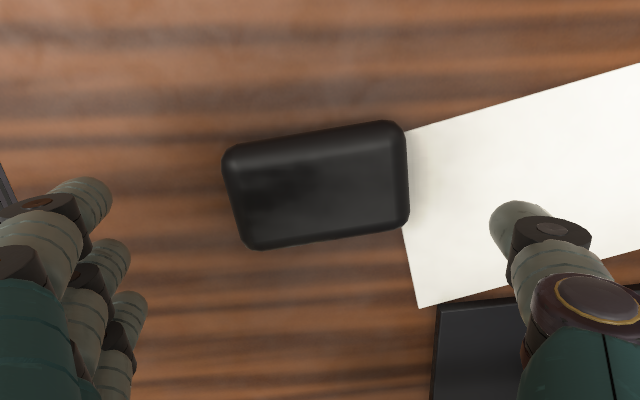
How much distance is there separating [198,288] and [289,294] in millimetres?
84

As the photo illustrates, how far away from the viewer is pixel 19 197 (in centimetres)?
27.5

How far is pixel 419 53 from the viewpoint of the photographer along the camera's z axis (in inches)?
10.01

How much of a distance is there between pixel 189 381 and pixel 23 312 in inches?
13.18

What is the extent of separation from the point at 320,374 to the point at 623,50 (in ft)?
1.30

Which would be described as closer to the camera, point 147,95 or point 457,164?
point 147,95

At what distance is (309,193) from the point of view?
253 mm

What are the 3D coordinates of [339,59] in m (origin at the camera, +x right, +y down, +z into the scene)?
(0.014, -0.102, 0.252)

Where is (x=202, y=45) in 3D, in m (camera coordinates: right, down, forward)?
(-0.082, -0.108, 0.242)

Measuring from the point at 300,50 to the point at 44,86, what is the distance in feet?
0.60

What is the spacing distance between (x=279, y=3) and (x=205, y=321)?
0.928 feet

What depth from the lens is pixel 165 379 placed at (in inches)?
14.25

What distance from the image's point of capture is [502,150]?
28.6 cm

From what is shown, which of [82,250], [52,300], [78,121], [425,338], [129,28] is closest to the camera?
[52,300]

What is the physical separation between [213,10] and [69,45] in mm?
101

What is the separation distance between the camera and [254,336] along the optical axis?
34.8cm

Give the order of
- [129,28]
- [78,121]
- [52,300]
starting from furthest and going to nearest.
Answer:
1. [78,121]
2. [129,28]
3. [52,300]

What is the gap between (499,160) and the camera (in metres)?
0.29

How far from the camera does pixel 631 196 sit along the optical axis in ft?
1.02

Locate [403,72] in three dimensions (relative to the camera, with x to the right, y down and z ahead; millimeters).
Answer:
(62, -95, 259)

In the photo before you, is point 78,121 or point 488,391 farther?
point 488,391

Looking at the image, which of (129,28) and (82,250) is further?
(129,28)

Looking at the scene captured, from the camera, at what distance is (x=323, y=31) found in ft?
0.80
